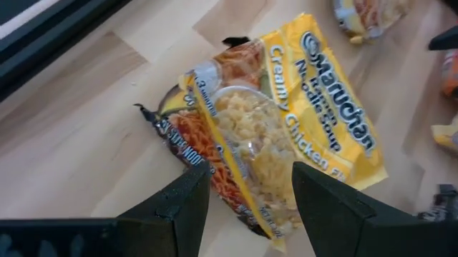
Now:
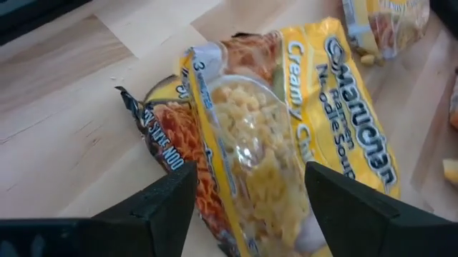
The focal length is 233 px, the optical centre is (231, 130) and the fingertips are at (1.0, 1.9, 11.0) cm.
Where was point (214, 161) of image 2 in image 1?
[225, 154]
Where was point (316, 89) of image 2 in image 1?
[298, 82]
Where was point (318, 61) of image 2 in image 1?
[296, 57]
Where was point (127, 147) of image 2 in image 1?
[150, 143]
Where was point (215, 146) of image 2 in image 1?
[224, 143]
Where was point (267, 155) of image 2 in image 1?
[266, 144]
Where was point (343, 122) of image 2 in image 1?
[325, 104]
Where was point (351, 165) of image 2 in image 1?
[337, 138]
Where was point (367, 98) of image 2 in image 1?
[345, 79]
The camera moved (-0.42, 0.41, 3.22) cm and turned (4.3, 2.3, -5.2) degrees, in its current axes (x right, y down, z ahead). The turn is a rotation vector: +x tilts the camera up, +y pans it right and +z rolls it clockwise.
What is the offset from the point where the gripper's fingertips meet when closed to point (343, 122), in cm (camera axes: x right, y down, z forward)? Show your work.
Same point in image 1: (325, 104)
Lens distortion: small
Corrected for the turn = (325, 104) rotated by (-4.3, -2.3, 5.2) degrees = (315, 130)
Parallax in x = 315 − 343 = -28 px
Pixels from centre = 315 − 231 = 84 px
Depth = (focal length × move right − pixels from centre × move ahead) / parallax = (233 × (-0.42) − 84 × 3.22) / (-28) = (-97.86 − 270.48) / (-28) = -368.34 / (-28) = 13.2 cm
Right of the camera = (x − centre x) × depth / focal length = (343 − 231) × 13.2 / 233 = 6.3 cm
Down from the camera = (y − centre y) × depth / focal length = (122 − 130) × 13.2 / 233 = -0.5 cm
Offset = (right, down, depth) − fingertips = (6.3, -0.5, 13.2) − (1.0, 1.9, 11.0) = (5.3, -2.4, 2.2) cm
Between the fingers? no
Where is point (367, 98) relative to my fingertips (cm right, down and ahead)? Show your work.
Same point in image 1: (345, 79)
Lens distortion: small
Corrected for the turn = (345, 79) rotated by (-4.3, -2.3, 5.2) degrees = (336, 108)
Parallax in x = 336 − 367 = -31 px
Pixels from centre = 336 − 231 = 105 px
Depth = (focal length × move right − pixels from centre × move ahead) / parallax = (233 × (-0.42) − 105 × 3.22) / (-31) = (-97.86 − 338.1) / (-31) = -435.96 / (-31) = 14.1 cm
Right of the camera ≈ 8.4 cm
Down from the camera ≈ -2.0 cm
Offset = (right, down, depth) − fingertips = (8.4, -2.0, 14.1) − (1.0, 1.9, 11.0) = (7.4, -3.9, 3.1) cm
Between the fingers? no
